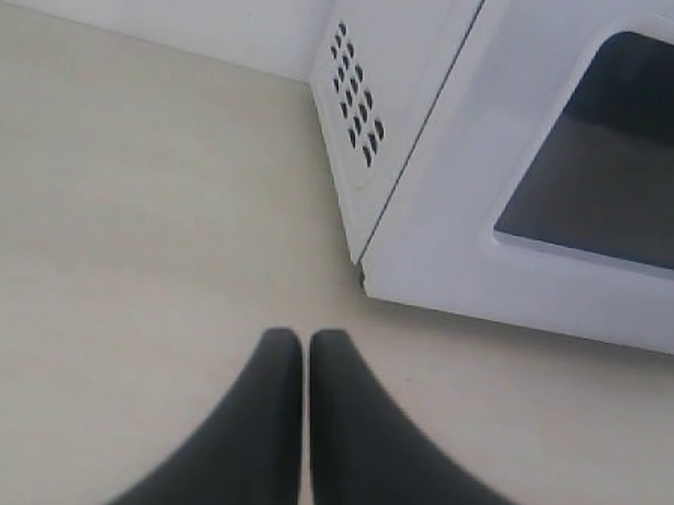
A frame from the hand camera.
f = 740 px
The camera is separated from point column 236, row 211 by 18.5 inches.
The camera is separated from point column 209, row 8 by 23.5 inches.
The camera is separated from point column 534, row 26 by 12.8 inches.
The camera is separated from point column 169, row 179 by 18.6 inches.
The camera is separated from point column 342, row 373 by 3.8 inches.
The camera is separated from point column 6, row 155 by 17.1 inches.
